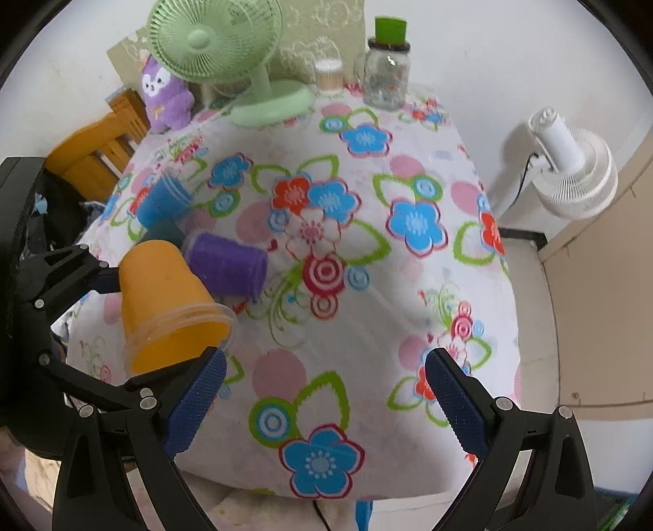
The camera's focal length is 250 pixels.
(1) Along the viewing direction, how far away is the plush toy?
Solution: approximately 347 millimetres
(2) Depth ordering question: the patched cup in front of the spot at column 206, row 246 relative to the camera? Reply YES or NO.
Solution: I can't spot any patched cup.
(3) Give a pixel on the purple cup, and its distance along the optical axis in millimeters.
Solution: column 227, row 266, 229 millimetres
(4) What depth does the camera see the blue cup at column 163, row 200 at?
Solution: approximately 279 millimetres
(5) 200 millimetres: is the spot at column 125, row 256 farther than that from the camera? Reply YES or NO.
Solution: NO
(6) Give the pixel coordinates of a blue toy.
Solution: I can't tell, because I don't see any blue toy.
